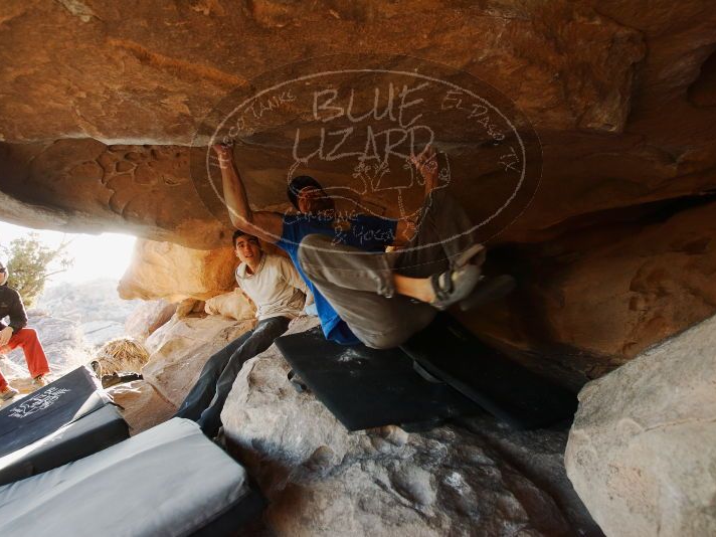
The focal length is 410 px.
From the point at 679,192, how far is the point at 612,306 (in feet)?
2.56

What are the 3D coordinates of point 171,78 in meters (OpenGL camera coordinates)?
(-0.68, 0.69, -1.51)

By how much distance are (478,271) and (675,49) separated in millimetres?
1016

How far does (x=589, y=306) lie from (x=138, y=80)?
2.66 m

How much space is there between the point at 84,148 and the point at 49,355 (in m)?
15.6

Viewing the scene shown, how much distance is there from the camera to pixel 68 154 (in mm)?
2810

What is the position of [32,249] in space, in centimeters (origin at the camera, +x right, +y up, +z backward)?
(-682, 39, -876)

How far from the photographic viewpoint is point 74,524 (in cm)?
148

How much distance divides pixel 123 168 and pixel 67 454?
6.25ft

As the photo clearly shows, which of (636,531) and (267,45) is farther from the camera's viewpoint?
(267,45)

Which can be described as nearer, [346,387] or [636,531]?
[636,531]

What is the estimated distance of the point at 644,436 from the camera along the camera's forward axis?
103cm

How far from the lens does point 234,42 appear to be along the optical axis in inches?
53.1

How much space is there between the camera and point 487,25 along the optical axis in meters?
1.30

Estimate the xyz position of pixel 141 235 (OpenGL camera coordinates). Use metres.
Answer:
(-1.85, 0.28, -3.56)

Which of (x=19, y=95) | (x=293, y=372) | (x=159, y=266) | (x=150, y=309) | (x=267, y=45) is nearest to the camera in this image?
(x=267, y=45)

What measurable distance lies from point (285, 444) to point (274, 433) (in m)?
0.10

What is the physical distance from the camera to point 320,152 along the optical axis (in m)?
2.19

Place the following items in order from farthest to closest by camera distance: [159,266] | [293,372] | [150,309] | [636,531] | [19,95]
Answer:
[150,309], [159,266], [293,372], [19,95], [636,531]

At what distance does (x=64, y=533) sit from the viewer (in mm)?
1441

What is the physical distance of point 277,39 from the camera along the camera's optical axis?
1.34 metres

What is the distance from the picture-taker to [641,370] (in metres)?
1.19

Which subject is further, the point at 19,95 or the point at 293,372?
the point at 293,372
